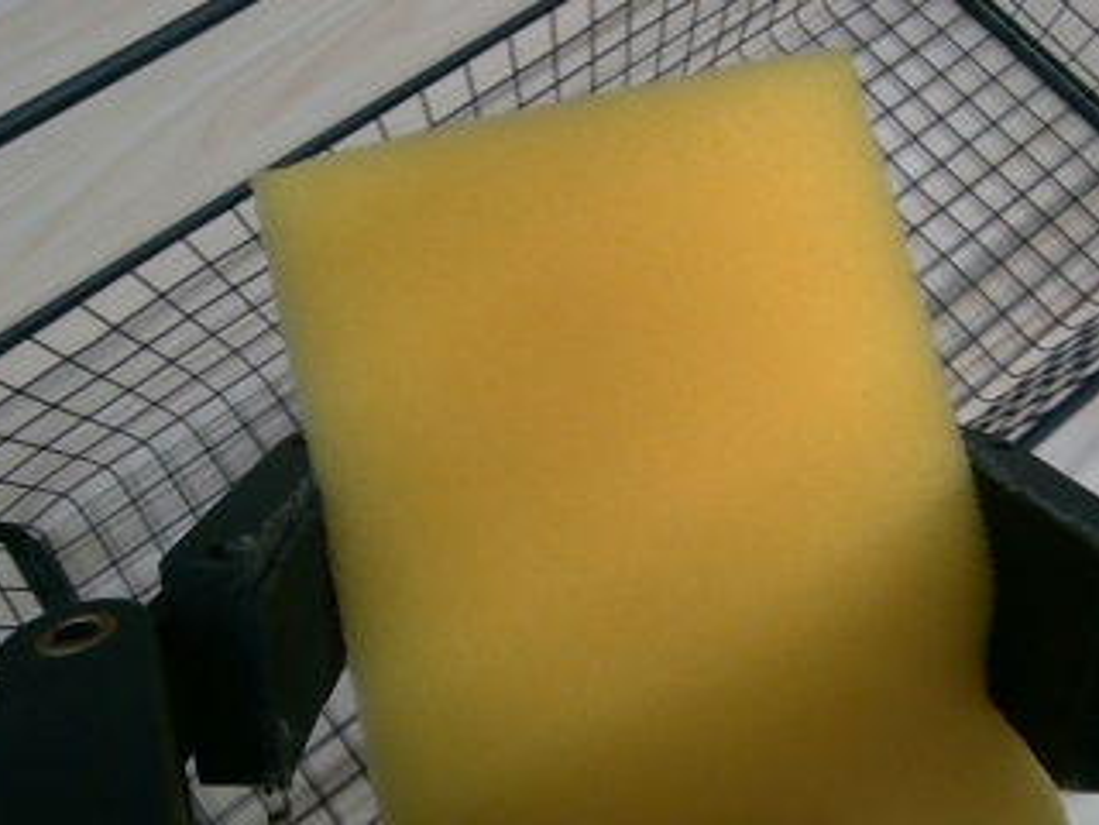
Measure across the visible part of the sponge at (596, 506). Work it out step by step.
Actual span ≈ 6.7 cm
Opposite edges: (335, 560), (957, 433)
Apparent span = √((957 − 335)² + (560 − 433)²) = 635 px
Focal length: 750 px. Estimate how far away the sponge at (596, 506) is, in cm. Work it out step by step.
Depth = focal length × actual span ÷ apparent span = 750 × 6.7 ÷ 635 = 7.9 cm
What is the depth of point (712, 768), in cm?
7.5
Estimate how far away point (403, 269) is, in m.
0.076
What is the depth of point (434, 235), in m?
0.076
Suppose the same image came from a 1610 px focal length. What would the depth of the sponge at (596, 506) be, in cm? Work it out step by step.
Depth = focal length × actual span ÷ apparent span = 1610 × 6.7 ÷ 635 = 17.0 cm
